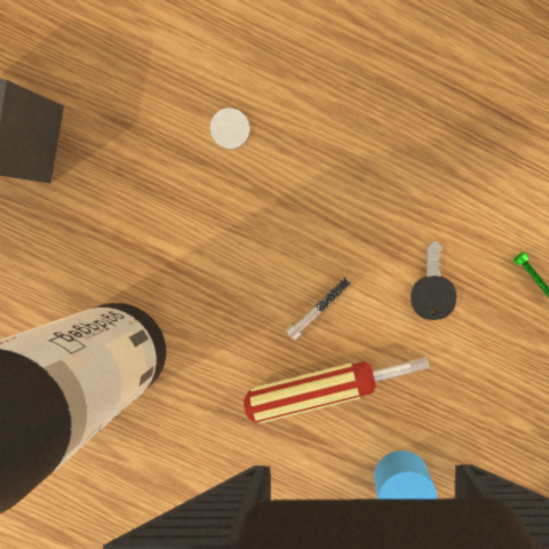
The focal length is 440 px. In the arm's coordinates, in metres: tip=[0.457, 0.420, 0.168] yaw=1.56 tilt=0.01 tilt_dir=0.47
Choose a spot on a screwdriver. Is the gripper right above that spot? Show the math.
Screwdriver: at (320, 389)
Going straight down, the gripper lands at: (351, 387)
Gap right in the picture ≈ -0.016 m
Gap up in the picture ≈ -0.001 m
Picture right, in the arm's axes = (cos(yaw), sin(yaw)) = (cos(1.56), sin(1.56)) = (0.011, 1.000)
Picture up, in the arm's axes = (-sin(yaw), cos(yaw)) = (-1.000, 0.011)
Move = gap right · picture right + gap up · picture up = -0.016 · (0.011, 1.000) + (-0.001) · (-1.000, 0.011) = (0.001, -0.016) m
New position = tip + move = (0.457, 0.420) + (0.001, -0.016) = (0.458, 0.404) m
Distance to move = √(0.001² + (-0.016)²) = 0.016 m
Lined up (within 0.02 m)? 0.016 < 0.02, so yes
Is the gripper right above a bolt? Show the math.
Bolt: at (316, 310)
Going straight down, the gripper lands at: (351, 387)
Gap right in the picture ≈ -0.018 m
Gap up in the picture ≈ 0.039 m
Picture right, in the arm's axes = (cos(yaw), sin(yaw)) = (cos(1.56), sin(1.56)) = (0.011, 1.000)
Picture up, in the arm's axes = (-sin(yaw), cos(yaw)) = (-1.000, 0.011)
Move = gap right · picture right + gap up · picture up = -0.018 · (0.011, 1.000) + 0.039 · (-1.000, 0.011) = (-0.039, -0.018) m
New position = tip + move = (0.457, 0.420) + (-0.039, -0.018) = (0.418, 0.402) m
Distance to move = √((-0.039)² + (-0.018)²) = 0.043 m
Lined up (within 0.02 m)? 0.043 ≥ 0.02, so no
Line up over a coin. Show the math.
Coin: at (230, 128)
Going straight down, the gripper lands at: (351, 387)
Gap right in the picture ≈ -0.062 m
Gap up in the picture ≈ 0.135 m
Picture right, in the arm's axes = (cos(yaw), sin(yaw)) = (cos(1.56), sin(1.56)) = (0.011, 1.000)
Picture up, in the arm's axes = (-sin(yaw), cos(yaw)) = (-1.000, 0.011)
Move = gap right · picture right + gap up · picture up = -0.062 · (0.011, 1.000) + 0.135 · (-1.000, 0.011) = (-0.136, -0.061) m
New position = tip + move = (0.457, 0.420) + (-0.136, -0.061) = (0.321, 0.359) m
Distance to move = √((-0.136)² + (-0.061)²) = 0.149 m
Lined up already (within 0.02 m)? 0.149 ≥ 0.02, so no
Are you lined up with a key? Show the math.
Key: at (434, 288)
Going straight down, the gripper lands at: (351, 387)
Gap right in the picture ≈ 0.046 m
Gap up in the picture ≈ 0.050 m
Picture right, in the arm's axes = (cos(yaw), sin(yaw)) = (cos(1.56), sin(1.56)) = (0.011, 1.000)
Picture up, in the arm's axes = (-sin(yaw), cos(yaw)) = (-1.000, 0.011)
Move = gap right · picture right + gap up · picture up = 0.046 · (0.011, 1.000) + 0.050 · (-1.000, 0.011) = (-0.049, 0.047) m
New position = tip + move = (0.457, 0.420) + (-0.049, 0.047) = (0.408, 0.467) m
Distance to move = √((-0.049)² + 0.047²) = 0.068 m
Lined up (within 0.02 m)? 0.068 ≥ 0.02, so no
